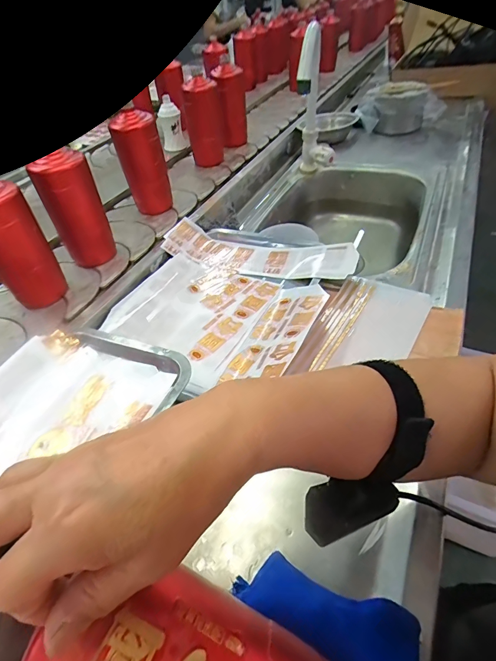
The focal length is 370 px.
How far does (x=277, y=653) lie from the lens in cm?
19.1

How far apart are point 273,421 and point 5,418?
33.5cm

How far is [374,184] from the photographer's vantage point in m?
0.808

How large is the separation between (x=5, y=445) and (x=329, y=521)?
319 millimetres

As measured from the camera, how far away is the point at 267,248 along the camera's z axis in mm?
629

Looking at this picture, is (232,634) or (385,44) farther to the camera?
(385,44)

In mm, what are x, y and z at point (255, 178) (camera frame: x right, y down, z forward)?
(17, -352, 846)

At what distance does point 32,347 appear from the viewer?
437mm

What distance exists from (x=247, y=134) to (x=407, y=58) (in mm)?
679

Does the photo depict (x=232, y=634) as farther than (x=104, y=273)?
No

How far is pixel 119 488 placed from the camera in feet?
0.493

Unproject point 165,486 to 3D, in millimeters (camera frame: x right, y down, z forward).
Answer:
(-35, 66, 154)

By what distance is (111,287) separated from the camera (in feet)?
1.868

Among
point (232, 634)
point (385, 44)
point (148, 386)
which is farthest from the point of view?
point (385, 44)

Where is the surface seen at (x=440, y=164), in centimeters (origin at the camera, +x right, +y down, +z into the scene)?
(42.6, -36.8, 80.9)

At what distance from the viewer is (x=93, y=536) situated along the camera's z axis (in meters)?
0.143

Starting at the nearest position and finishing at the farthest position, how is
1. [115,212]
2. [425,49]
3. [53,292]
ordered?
1. [53,292]
2. [115,212]
3. [425,49]

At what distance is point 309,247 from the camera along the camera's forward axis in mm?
596

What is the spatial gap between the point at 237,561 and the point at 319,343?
25.7 cm

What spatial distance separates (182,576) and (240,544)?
11.6 cm

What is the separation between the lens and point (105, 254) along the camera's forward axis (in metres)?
0.620

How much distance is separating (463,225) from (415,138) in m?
0.433

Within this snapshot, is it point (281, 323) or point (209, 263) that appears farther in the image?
point (209, 263)
